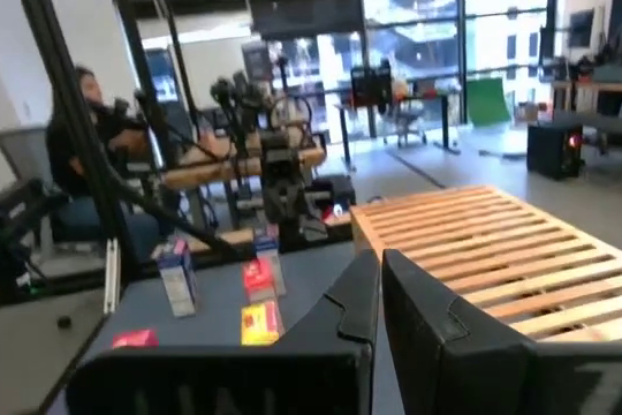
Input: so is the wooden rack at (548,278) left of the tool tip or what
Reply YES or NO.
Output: NO
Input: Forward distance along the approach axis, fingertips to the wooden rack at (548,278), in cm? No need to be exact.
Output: 24 cm
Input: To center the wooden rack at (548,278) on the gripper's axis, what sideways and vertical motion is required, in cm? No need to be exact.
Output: right by 20 cm and down by 15 cm
